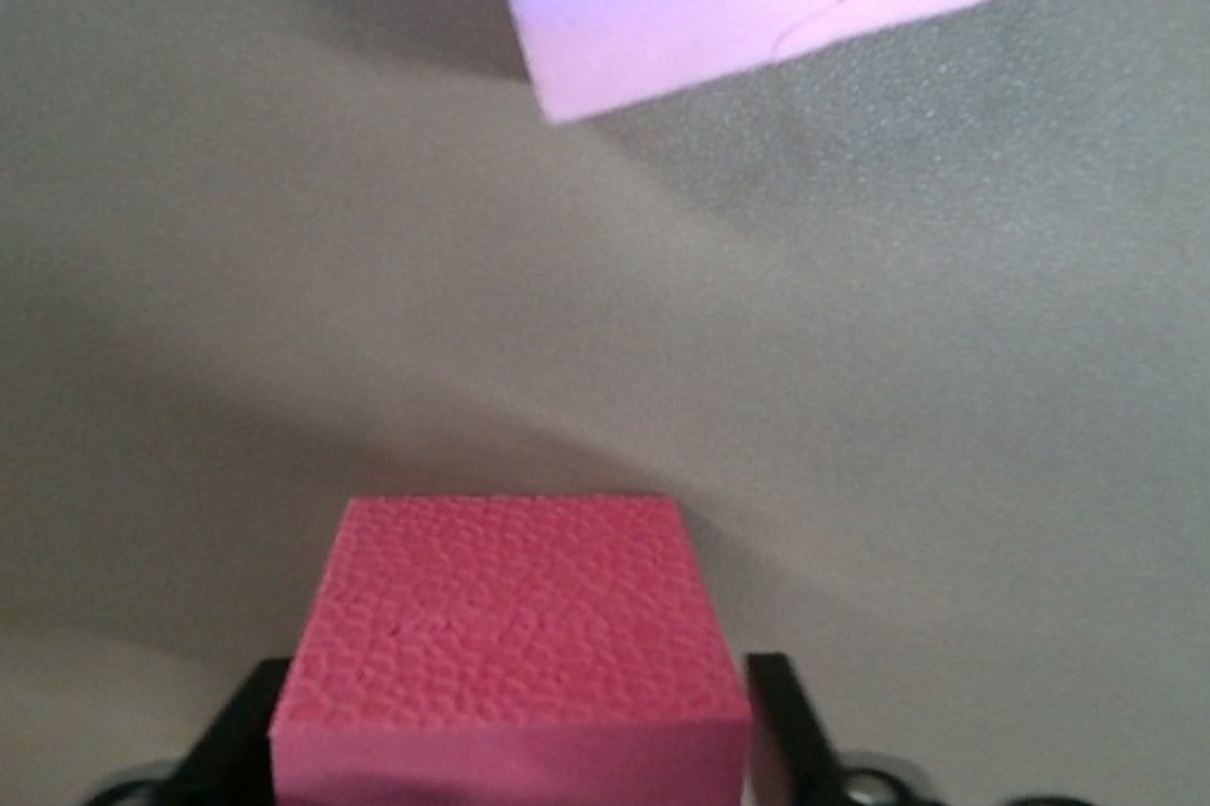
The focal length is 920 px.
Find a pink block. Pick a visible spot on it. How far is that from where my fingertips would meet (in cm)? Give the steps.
Where the fingertips would meet: pixel (526, 682), depth ≈ 16.4 cm
Pink block: pixel (511, 729), depth ≈ 10.9 cm
Ahead = object depth - fingertip depth = 10.9 - 16.4 = -5.5 cm
Right of the fingertips ≈ 0.2 cm
Down from the fingertips ≈ -1.4 cm
Straight-line distance = √(ahead² + right² + down²) = √((-5.5)² + 0.2² + (-1.4)²) = 5.7 cm
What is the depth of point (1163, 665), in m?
0.192
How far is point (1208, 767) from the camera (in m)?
0.202
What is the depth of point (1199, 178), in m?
0.157
